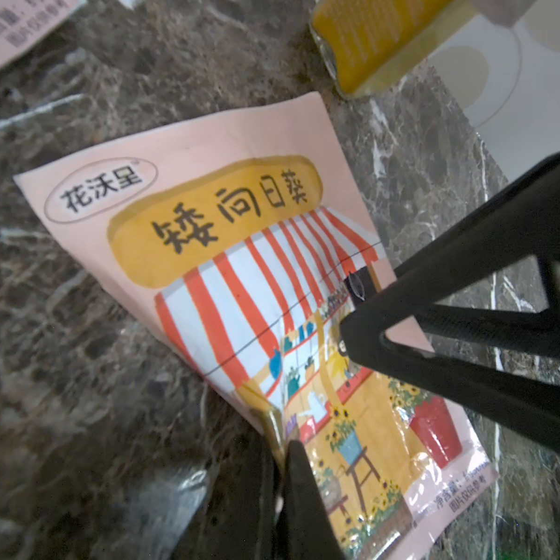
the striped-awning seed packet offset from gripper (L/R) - 1.9 centimeters to the left.
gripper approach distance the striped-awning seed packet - 3.0 centimeters.
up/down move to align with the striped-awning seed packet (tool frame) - 6.2 centimeters up.
